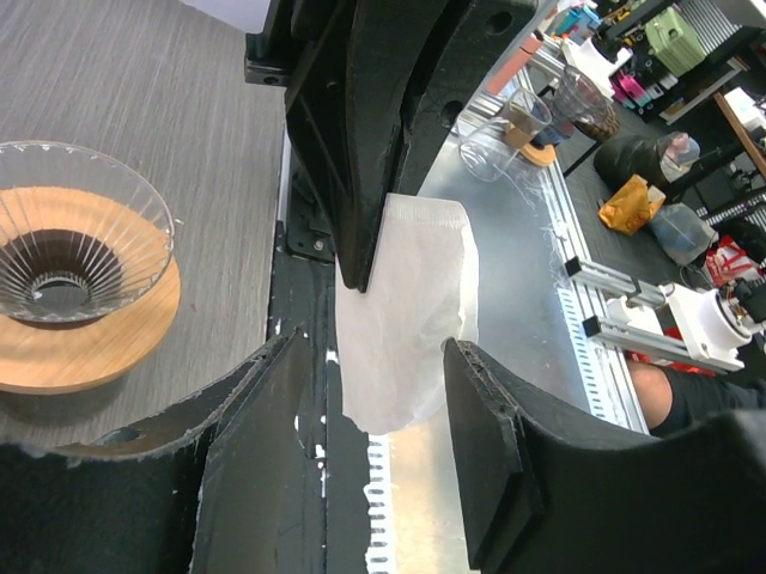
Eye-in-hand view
Does nudging the coffee filter seen at x=401, y=300 on its right side, as the camera sees it, move it farther or closer, relative to the dripper seen at x=126, y=197? closer
Suppose the camera were aimed squarely at the coffee filter seen at x=401, y=300. Which way, right or left, should it pan to center the dripper seen at x=126, y=197? left
If the screen darkens row by row starting at the bottom, which of the coffee filter seen at x=401, y=300 or the dripper seen at x=126, y=197 goes dark first? the coffee filter
Cropping slivers off the image's lower edge, which object is lost sooner, the coffee filter seen at x=401, y=300 or the dripper seen at x=126, y=197? the coffee filter
